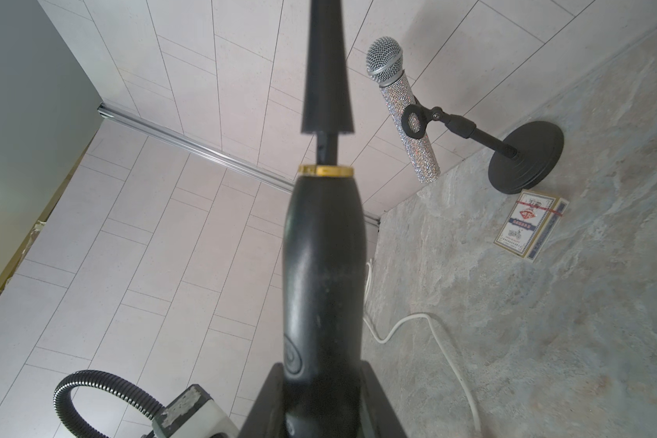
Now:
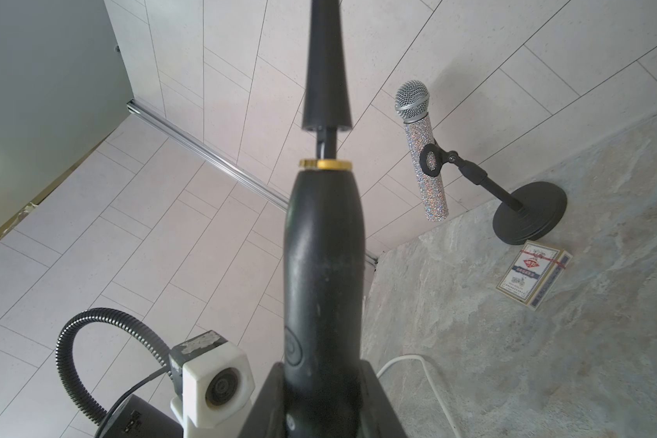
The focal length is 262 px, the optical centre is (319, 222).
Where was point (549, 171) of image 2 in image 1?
[545, 106]
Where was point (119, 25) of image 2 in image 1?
[63, 27]
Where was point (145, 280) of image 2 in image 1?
[158, 282]
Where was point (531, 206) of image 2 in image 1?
[526, 151]
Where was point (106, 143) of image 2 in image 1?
[89, 154]
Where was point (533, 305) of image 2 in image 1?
[530, 257]
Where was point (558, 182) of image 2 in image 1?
[554, 119]
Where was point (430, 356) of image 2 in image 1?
[435, 313]
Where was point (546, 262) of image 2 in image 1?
[542, 211]
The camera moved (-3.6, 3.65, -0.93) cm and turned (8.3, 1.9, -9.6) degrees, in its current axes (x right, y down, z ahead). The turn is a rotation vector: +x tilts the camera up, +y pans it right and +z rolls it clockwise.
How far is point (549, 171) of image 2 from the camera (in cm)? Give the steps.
In image 1: (545, 106)
Lens distortion: small, but non-square pixels can throw off triangulation
Depth ≈ 47.1 cm
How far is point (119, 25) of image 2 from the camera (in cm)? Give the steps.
In image 1: (63, 27)
Lens distortion: small, but non-square pixels can throw off triangulation
Depth ≈ 63.9 cm
